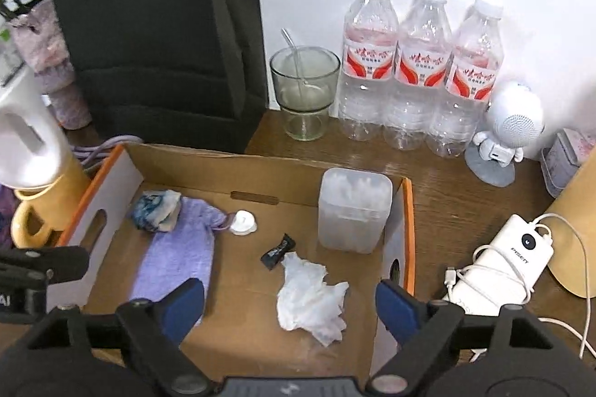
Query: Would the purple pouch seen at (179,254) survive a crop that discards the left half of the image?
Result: No.
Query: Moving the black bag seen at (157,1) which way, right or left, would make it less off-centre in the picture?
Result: Right.
